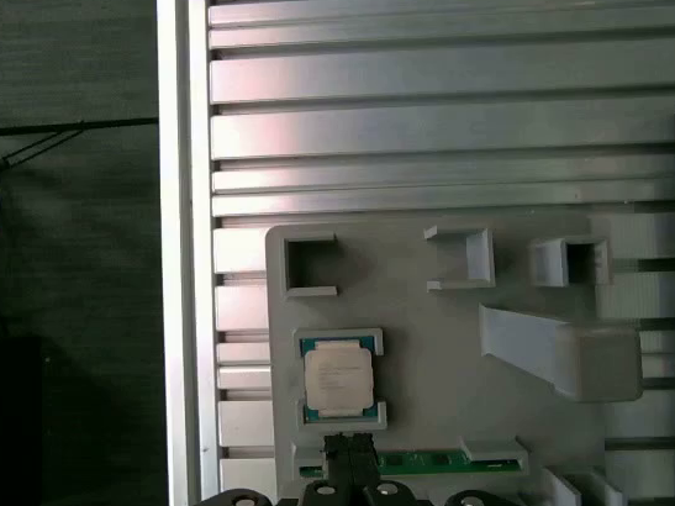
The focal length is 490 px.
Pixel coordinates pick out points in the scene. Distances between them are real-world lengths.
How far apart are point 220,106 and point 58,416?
1.126 meters

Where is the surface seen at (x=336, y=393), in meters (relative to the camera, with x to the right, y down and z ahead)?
(-0.001, 0.089, 0.311)

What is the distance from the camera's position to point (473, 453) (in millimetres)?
304

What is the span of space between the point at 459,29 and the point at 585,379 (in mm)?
257

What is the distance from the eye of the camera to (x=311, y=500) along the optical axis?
0.337 ft

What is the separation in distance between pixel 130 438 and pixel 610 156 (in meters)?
1.186

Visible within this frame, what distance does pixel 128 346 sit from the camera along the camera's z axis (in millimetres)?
1168

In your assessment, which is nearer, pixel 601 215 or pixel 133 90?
pixel 601 215

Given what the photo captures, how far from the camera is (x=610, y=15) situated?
1.130 feet

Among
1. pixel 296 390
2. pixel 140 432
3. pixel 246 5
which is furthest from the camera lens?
pixel 140 432

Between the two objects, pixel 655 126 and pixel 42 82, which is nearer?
pixel 655 126

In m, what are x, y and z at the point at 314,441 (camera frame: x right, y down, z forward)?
(-0.016, 0.125, 0.322)

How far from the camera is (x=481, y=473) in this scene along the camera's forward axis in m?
0.299

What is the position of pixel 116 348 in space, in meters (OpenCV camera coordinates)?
(-0.541, 0.234, 1.167)

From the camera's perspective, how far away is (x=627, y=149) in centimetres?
34.1

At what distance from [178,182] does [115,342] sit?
97.3 cm

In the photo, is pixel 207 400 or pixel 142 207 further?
pixel 142 207

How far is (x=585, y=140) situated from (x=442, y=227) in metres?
0.132

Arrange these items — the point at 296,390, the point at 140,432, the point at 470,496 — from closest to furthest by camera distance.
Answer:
1. the point at 470,496
2. the point at 296,390
3. the point at 140,432

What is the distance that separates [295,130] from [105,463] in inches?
44.91

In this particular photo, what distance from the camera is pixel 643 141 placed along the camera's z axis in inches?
13.37

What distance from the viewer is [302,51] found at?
13.66 inches

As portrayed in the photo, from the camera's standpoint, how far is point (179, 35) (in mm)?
347
